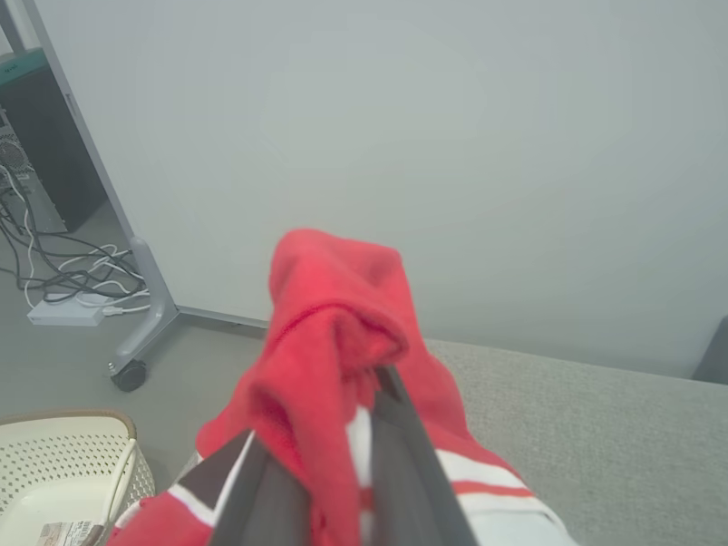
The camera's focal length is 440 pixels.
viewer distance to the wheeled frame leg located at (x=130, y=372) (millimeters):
799
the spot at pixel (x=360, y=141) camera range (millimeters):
563
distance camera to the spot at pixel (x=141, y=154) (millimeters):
675
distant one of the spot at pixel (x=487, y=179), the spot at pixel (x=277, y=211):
spot at pixel (x=277, y=211)
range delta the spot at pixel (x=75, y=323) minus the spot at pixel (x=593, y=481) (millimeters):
794
